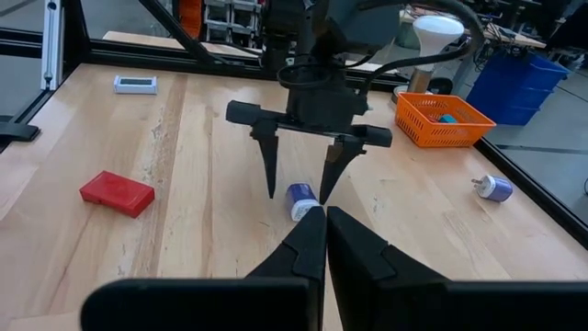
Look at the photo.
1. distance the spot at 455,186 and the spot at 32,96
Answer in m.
0.63
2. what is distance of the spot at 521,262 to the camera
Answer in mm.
357
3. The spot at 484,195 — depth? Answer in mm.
440
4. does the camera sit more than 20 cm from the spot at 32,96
yep
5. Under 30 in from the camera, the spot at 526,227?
yep
